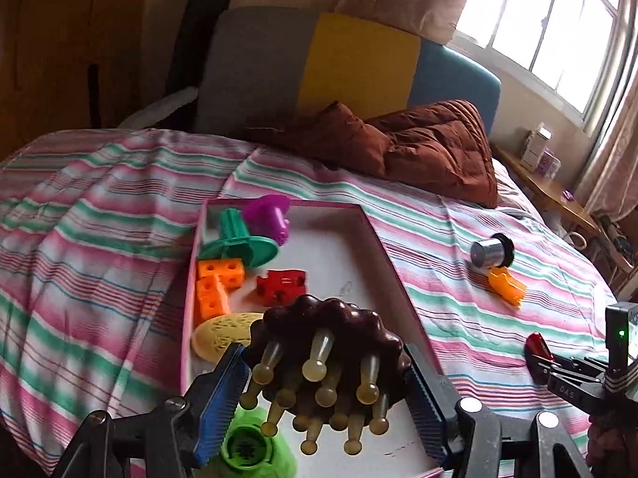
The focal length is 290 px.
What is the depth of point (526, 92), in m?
0.972
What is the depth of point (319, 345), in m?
0.086
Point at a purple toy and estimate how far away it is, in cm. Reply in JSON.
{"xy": [269, 217], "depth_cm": 28.6}
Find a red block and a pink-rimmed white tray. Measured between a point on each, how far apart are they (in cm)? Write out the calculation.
Red block: at (280, 286), depth ≈ 24.7 cm
Pink-rimmed white tray: at (366, 243), depth ≈ 32.5 cm
Offset across the image ≈ 9.7 cm
Depth offset = 32.5 − 24.7 = 7.8 cm
Distance = √(offset across the image² + depth offset²) = √(9.7² + 7.8²) = 12.4 cm
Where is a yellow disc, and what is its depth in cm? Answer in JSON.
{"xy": [223, 334], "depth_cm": 19.1}
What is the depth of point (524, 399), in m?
0.233
